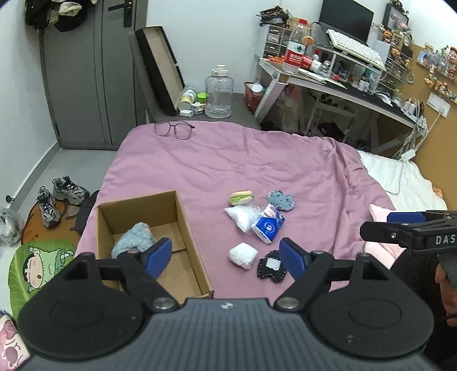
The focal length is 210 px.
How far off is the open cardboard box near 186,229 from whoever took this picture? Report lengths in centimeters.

34.9 cm

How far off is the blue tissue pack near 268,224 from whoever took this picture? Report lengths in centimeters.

42.7 cm

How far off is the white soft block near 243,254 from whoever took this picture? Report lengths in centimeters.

38.3 cm

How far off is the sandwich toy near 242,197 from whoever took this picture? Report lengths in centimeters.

47.1 cm

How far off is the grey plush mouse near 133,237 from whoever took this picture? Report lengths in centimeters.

32.6 cm

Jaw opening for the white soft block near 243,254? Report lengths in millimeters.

50 mm

